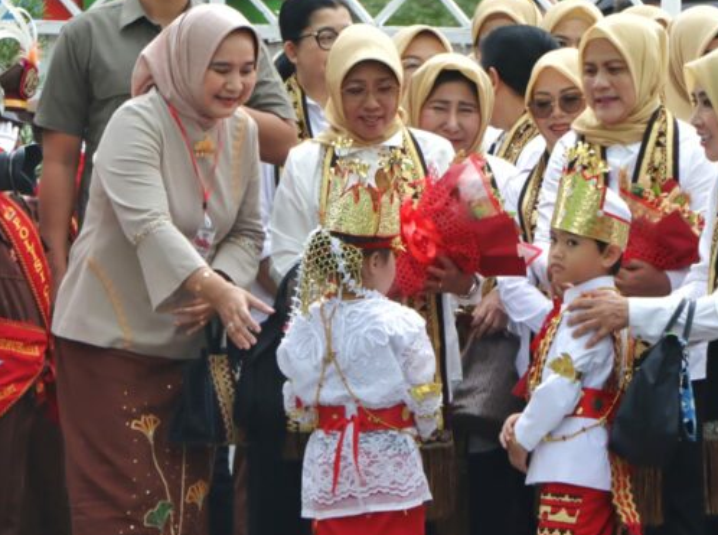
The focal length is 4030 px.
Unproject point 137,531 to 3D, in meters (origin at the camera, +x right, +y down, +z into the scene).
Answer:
(-0.64, 0.76, 11.63)

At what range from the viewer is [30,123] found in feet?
43.6

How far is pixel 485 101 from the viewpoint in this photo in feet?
42.9

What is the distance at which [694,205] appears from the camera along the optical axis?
39.4 ft

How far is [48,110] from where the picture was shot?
40.7ft

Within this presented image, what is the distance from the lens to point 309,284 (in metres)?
11.2

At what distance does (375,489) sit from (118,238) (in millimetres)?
1160

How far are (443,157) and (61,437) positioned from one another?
164cm

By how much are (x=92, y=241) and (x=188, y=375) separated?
479 mm

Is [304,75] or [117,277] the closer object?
[117,277]

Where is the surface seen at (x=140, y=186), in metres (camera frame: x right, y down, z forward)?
(-0.62, -0.23, 11.38)

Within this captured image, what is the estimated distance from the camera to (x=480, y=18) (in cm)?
1656

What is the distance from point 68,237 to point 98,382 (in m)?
1.03

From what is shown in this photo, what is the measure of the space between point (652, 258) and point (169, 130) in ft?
4.84

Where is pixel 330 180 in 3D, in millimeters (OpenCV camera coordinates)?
(-85, -261, 12149)

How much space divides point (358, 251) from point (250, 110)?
1684mm

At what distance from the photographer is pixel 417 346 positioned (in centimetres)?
1103

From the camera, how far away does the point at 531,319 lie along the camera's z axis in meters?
11.9

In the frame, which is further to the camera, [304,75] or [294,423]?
[304,75]

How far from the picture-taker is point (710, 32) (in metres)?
13.6
